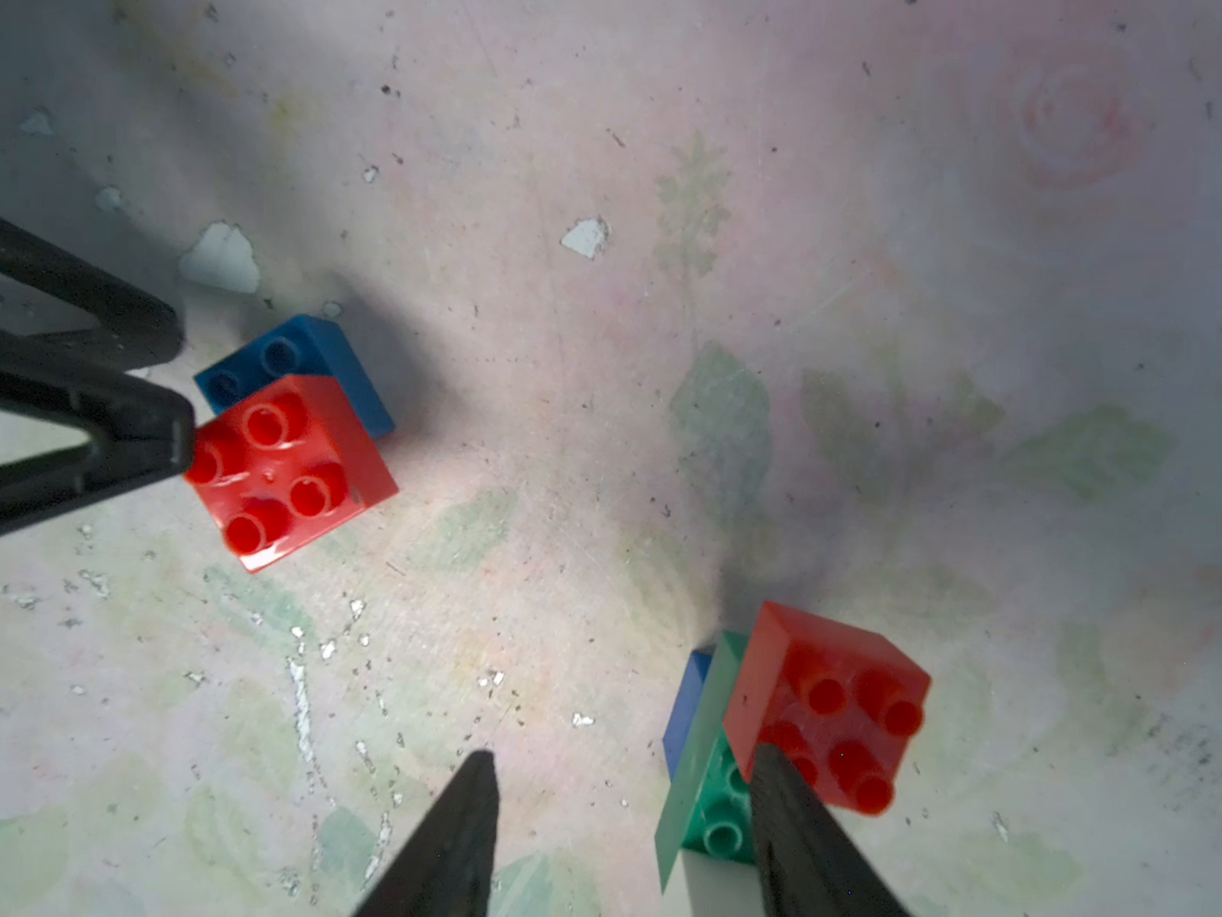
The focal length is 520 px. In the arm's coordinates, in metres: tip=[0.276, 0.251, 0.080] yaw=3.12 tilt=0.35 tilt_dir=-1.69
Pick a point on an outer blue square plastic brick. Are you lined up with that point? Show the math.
Outer blue square plastic brick: at (689, 695)
Going straight down, the gripper lands at: (604, 615)
Offset right in the picture ≈ 0.024 m
Offset up in the picture ≈ -0.019 m
Picture right, in the arm's axes = (cos(yaw), sin(yaw)) = (cos(3.12), sin(3.12)) = (-1.000, 0.022)
Picture up, in the arm's axes = (-sin(yaw), cos(yaw)) = (-0.022, -1.000)
Move = offset right × picture right + offset up × picture up = 0.024 × (-1.000, 0.022) + (-0.019) × (-0.022, -1.000) = (-0.024, 0.020) m
Goal = tip + move = (0.276, 0.251) + (-0.024, 0.020) = (0.252, 0.271) m
Length of the move = √((-0.024)² + 0.020²) = 0.031 m
Lined up (within 0.02 m)? 0.031 ≥ 0.02, so no
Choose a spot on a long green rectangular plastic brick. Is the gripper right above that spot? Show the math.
Long green rectangular plastic brick: at (709, 810)
Going straight down, the gripper lands at: (604, 615)
Offset right in the picture ≈ 0.025 m
Offset up in the picture ≈ -0.032 m
Picture right, in the arm's axes = (cos(yaw), sin(yaw)) = (cos(3.12), sin(3.12)) = (-1.000, 0.022)
Picture up, in the arm's axes = (-sin(yaw), cos(yaw)) = (-0.022, -1.000)
Move = offset right × picture right + offset up × picture up = 0.025 × (-1.000, 0.022) + (-0.032) × (-0.022, -1.000) = (-0.024, 0.033) m
Goal = tip + move = (0.276, 0.251) + (-0.024, 0.033) = (0.252, 0.284) m
Length of the move = √((-0.024)² + 0.033²) = 0.041 m
Lined up (within 0.02 m)? 0.041 ≥ 0.02, so no
